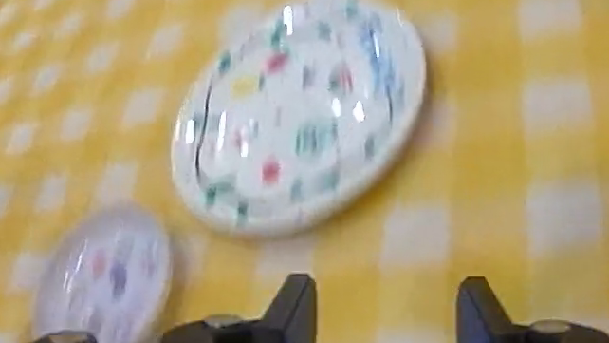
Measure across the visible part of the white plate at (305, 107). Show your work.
Actual size ≈ 14.4 cm
Edges: (184, 201), (414, 31)
Size in the image = √((414 - 184)² + (201 - 31)²) = 286 px
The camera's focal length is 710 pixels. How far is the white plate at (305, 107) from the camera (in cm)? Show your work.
Depth = focal length × actual size / size in the image = 710 × 14.4 / 286 = 35.7 cm
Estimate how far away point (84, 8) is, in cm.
53.9
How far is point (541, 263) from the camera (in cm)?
26.7
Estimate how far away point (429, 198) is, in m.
0.306
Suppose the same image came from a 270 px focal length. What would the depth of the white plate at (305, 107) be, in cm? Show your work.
Depth = focal length × actual size / size in the image = 270 × 14.4 / 286 = 13.6 cm
